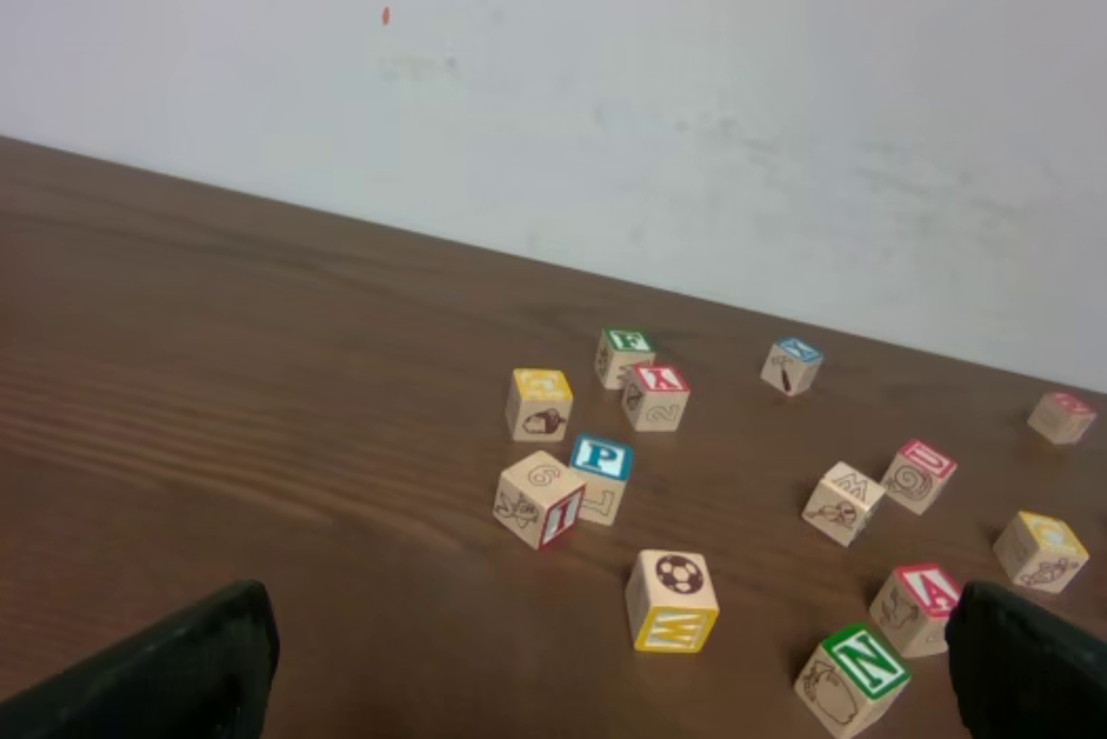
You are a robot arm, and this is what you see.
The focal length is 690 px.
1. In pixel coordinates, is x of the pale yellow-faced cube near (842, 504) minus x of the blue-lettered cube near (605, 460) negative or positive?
Positive
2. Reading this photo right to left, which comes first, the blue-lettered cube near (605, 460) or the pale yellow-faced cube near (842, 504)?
The pale yellow-faced cube
